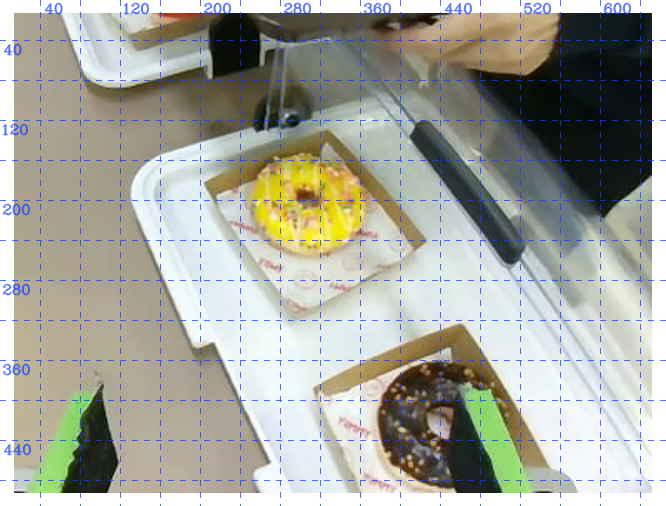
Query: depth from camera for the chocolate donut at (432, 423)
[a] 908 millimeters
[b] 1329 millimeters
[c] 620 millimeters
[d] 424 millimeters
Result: d
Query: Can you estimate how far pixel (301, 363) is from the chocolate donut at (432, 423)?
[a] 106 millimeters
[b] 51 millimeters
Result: a
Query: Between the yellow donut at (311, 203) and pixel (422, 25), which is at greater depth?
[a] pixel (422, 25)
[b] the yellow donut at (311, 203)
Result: b
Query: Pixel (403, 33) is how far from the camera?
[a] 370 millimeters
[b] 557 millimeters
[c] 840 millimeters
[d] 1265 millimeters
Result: a
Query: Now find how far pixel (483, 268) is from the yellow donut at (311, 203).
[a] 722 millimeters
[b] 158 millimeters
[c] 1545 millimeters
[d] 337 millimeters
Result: b
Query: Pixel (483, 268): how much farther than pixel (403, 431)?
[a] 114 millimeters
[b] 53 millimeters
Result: a
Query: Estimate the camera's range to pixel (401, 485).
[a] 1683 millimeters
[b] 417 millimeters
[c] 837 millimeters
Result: b
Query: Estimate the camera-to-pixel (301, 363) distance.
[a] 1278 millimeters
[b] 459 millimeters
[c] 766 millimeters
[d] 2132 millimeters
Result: b
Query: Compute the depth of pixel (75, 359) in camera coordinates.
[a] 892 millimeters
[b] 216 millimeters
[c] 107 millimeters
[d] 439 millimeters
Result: d
